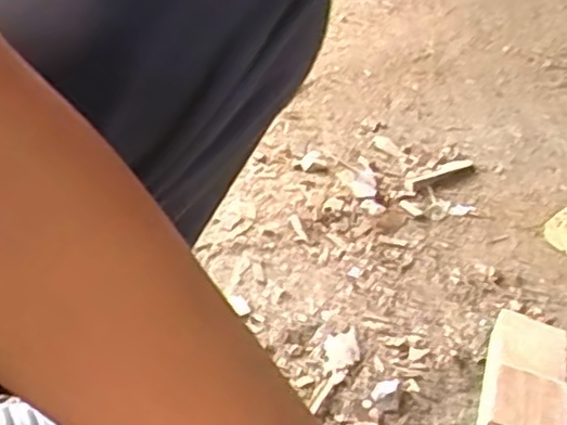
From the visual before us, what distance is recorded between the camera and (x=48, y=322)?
0.199 m

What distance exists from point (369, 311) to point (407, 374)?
69 millimetres

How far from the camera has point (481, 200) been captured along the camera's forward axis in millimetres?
761

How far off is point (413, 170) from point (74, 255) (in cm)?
61.9

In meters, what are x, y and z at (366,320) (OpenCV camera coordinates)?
(0.071, 0.092, 0.626)

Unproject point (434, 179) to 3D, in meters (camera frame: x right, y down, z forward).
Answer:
(0.158, -0.035, 0.763)

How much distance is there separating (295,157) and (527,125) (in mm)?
292

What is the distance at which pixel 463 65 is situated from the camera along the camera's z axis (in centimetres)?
95.1

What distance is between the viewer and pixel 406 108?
34.54 inches

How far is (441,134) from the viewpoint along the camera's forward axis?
84.4 centimetres

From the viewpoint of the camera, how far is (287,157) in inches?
31.01

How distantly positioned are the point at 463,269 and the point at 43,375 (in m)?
0.530

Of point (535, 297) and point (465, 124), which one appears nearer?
point (535, 297)

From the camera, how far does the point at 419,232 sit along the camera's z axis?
706 millimetres

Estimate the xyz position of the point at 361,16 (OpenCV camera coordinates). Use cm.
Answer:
(10.8, -27.0, 101.0)

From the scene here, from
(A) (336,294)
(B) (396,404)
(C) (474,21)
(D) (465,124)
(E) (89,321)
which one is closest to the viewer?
(E) (89,321)

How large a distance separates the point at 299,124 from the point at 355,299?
271mm

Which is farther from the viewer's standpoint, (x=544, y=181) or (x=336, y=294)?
(x=544, y=181)

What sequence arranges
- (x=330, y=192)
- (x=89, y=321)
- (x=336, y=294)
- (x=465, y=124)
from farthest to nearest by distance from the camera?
(x=465, y=124), (x=330, y=192), (x=336, y=294), (x=89, y=321)

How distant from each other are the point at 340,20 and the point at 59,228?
852 millimetres

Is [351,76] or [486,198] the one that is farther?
[351,76]

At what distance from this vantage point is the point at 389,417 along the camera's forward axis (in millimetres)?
557

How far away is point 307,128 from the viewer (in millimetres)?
837
